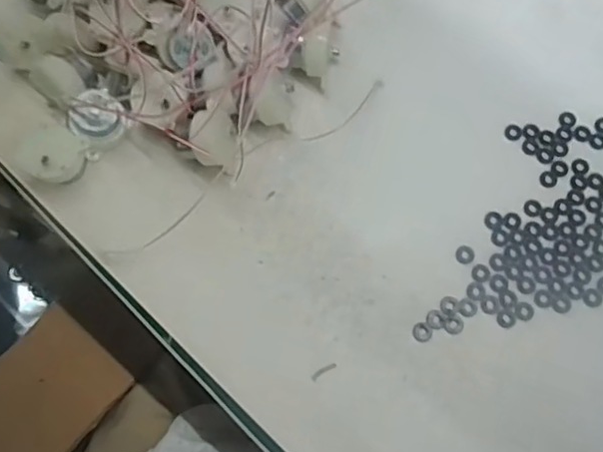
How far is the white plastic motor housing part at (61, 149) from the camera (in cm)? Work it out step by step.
Edges: (24, 136), (79, 177)
Real size ≈ 4.0 cm
Apparent size = √((79 - 24)² + (177 - 136)²) = 69 px
Focal length ≈ 600 px
Depth = focal length × real size / apparent size = 600 × 4.0 / 69 = 34.8 cm
